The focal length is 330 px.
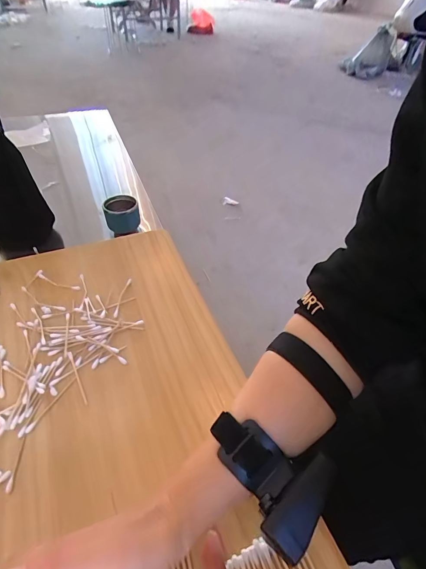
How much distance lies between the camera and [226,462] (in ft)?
0.751

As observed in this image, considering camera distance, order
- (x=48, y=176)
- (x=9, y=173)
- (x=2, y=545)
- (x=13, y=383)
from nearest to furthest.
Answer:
(x=2, y=545) < (x=13, y=383) < (x=9, y=173) < (x=48, y=176)

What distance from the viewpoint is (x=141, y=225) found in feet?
2.083

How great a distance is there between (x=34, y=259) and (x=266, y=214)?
1.324 m

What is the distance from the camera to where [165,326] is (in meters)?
0.430

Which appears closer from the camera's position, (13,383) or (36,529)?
(36,529)

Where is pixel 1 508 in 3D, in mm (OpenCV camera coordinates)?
(-179, 189, 277)

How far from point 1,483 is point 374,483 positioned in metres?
0.333

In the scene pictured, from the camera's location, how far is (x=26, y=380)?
0.347m

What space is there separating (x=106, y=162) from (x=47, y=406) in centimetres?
97.6

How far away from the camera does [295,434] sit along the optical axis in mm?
245

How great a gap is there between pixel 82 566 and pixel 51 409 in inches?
7.33

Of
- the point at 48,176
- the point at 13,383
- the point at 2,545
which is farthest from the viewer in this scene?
the point at 48,176

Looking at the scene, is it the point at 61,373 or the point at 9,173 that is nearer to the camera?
the point at 61,373

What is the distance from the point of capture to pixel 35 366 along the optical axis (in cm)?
37.2

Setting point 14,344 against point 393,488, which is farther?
point 14,344

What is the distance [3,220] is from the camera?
581mm

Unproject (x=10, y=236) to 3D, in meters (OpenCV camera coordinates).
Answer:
(-0.372, -0.088, 0.609)

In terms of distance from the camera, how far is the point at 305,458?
24.9 centimetres

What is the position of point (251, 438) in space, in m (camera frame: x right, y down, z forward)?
(0.027, 0.109, 0.234)

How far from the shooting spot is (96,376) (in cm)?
37.1

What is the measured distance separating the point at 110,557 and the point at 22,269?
1.343 feet

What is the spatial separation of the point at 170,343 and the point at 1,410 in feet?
0.621
